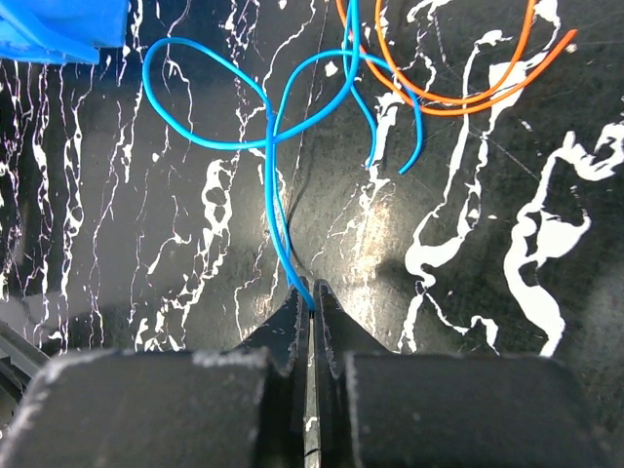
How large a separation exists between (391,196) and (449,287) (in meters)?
0.047

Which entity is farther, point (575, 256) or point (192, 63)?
point (192, 63)

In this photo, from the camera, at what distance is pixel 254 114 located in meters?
0.210

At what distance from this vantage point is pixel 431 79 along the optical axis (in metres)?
0.162

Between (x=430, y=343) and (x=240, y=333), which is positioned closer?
(x=430, y=343)

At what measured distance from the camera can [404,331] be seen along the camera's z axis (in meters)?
0.172

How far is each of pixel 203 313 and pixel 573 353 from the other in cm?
19.2

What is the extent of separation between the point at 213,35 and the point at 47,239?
9.42 inches

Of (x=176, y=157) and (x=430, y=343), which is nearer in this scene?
(x=430, y=343)

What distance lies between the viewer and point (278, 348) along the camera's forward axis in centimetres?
8.2

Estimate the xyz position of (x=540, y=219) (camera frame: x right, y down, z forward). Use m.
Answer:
(0.085, -0.007, 0.143)

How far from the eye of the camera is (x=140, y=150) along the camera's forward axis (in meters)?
0.261

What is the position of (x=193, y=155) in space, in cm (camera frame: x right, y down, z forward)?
(-7.6, -5.1, 23.6)

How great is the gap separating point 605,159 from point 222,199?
0.596 feet

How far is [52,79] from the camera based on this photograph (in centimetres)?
31.8

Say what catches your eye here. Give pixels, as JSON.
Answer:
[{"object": "blue cable", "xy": [271, 144]}]

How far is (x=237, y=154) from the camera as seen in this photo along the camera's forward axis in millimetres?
217

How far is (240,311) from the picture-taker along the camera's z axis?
222mm
